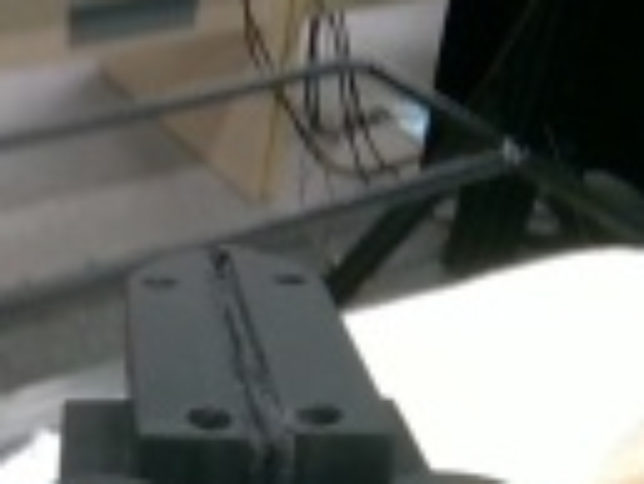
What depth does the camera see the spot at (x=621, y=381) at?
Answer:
~14.4 cm.
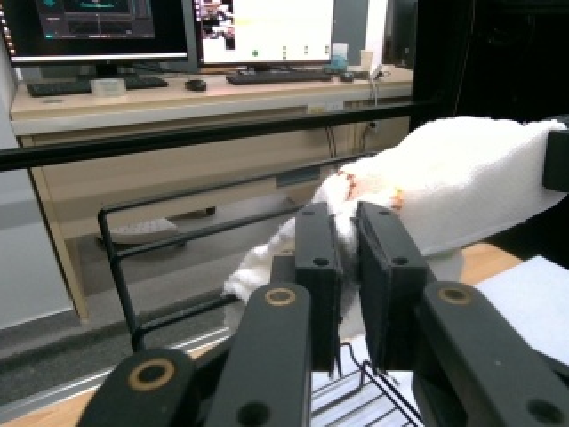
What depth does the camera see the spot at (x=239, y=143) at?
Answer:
~143.9 cm.
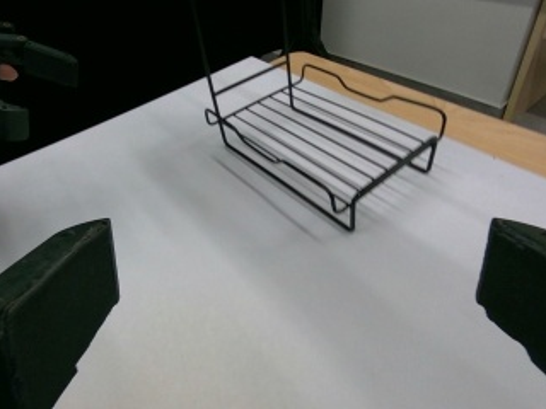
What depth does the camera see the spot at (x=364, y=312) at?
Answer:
~26.5 cm.
